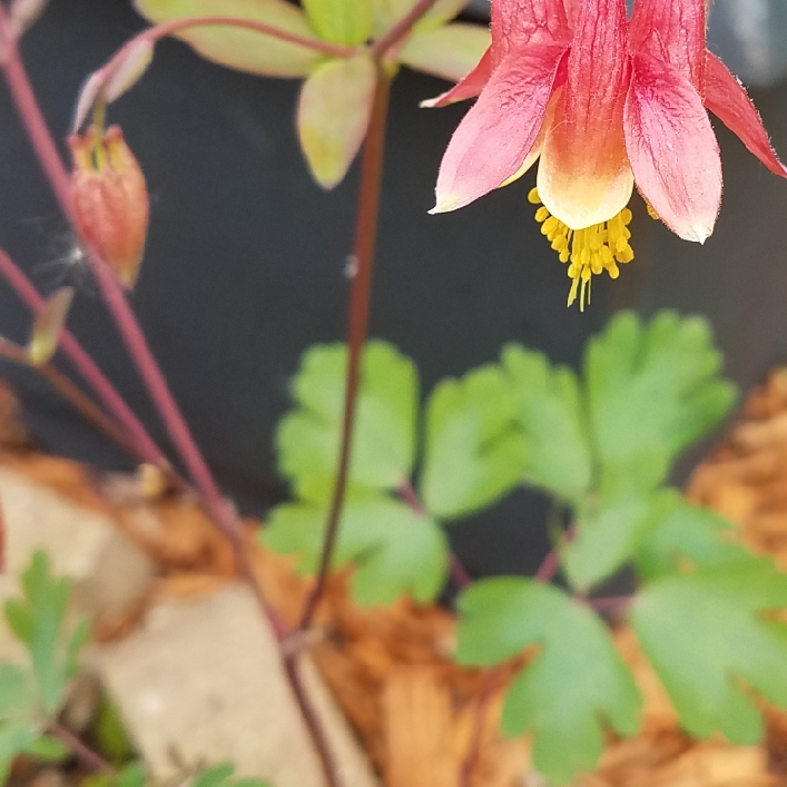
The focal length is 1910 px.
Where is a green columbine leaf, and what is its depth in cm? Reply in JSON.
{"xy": [731, 648], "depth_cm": 19.6}
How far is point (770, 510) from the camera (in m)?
0.287
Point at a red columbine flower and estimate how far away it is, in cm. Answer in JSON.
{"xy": [602, 64], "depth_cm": 13.7}
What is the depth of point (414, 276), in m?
0.235
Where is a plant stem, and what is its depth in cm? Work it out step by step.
Location: (354, 320)
Endpoints: (305, 627), (382, 69)
Apparent size = √((382 − 305)² + (627 − 69)²) = 563 px
Actual size ≈ 5.2 cm
Depth = focal length × actual size ÷ apparent size = 1910 × 5.2 ÷ 563 = 17.6 cm
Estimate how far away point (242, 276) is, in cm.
24.6
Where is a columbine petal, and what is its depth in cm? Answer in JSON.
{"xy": [592, 82], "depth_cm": 13.7}
